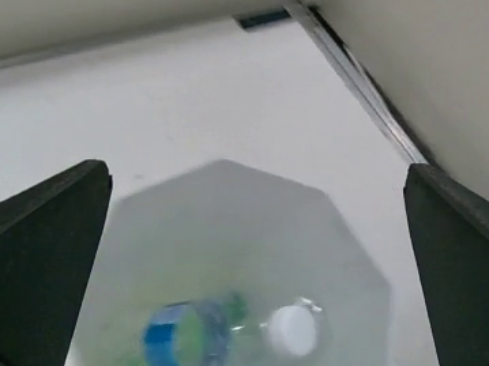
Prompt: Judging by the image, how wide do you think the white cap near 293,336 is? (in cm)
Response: 3.2 cm.

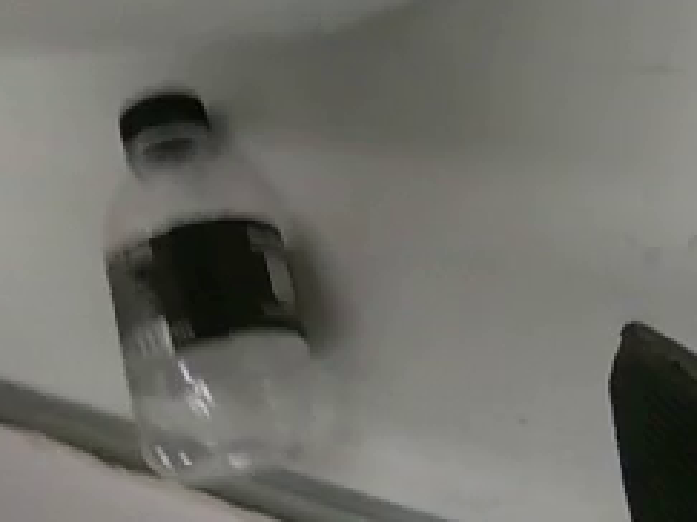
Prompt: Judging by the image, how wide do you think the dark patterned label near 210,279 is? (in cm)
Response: 3.9 cm.

